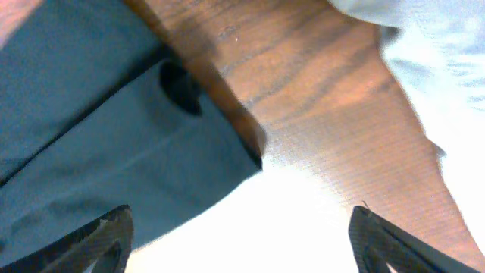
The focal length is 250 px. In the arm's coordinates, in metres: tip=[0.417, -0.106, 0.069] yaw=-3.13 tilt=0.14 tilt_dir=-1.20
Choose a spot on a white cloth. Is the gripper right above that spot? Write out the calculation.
White cloth: at (433, 29)
Going straight down, the gripper lands at: (246, 153)
Offset right in the picture ≈ 0.096 m
Offset up in the picture ≈ 0.076 m
Picture right, in the arm's axes = (cos(yaw), sin(yaw)) = (cos(-3.13), sin(-3.13)) = (-1.000, -0.012)
Picture up, in the arm's axes = (-sin(yaw), cos(yaw)) = (0.012, -1.000)
Move = offset right × picture right + offset up × picture up = 0.096 × (-1.000, -0.012) + 0.076 × (0.012, -1.000) = (-0.095, -0.077) m
Target = tip + move = (0.417, -0.106) + (-0.095, -0.077) = (0.322, -0.183) m
Length of the move = √((-0.095)² + (-0.077)²) = 0.122 m
Lined up (within 0.02 m)? 0.122 ≥ 0.02, so no
